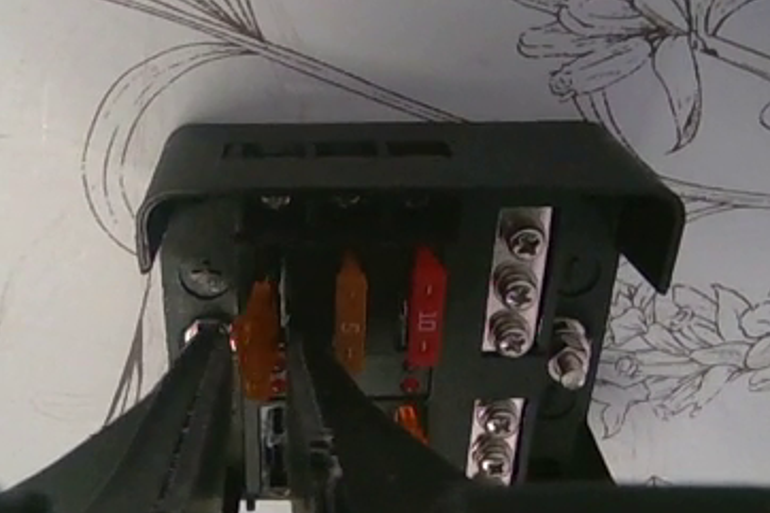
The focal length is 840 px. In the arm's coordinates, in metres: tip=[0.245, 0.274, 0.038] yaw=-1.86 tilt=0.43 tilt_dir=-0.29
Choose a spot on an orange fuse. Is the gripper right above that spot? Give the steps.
Orange fuse: at (352, 288)
Going straight down, the gripper lands at: (238, 353)
Offset right in the image ~ 0.019 m
Offset up in the image ~ 0.016 m
Image right, in the arm's axes = (cos(yaw), sin(yaw)) = (cos(-1.86), sin(-1.86)) = (-0.285, -0.958)
Image up, in the arm's axes = (-sin(yaw), cos(yaw)) = (0.958, -0.285)
Move = offset right * image right + offset up * image up = 0.019 * (-0.285, -0.958) + 0.016 * (0.958, -0.285) = (0.010, -0.023) m
Target = tip + move = (0.245, 0.274) + (0.010, -0.023) = (0.255, 0.251) m
Length of the move = sqrt(0.010**2 + (-0.023)**2) = 0.025 m
Lined up (within 0.02 m)? 0.025 >= 0.02, so no
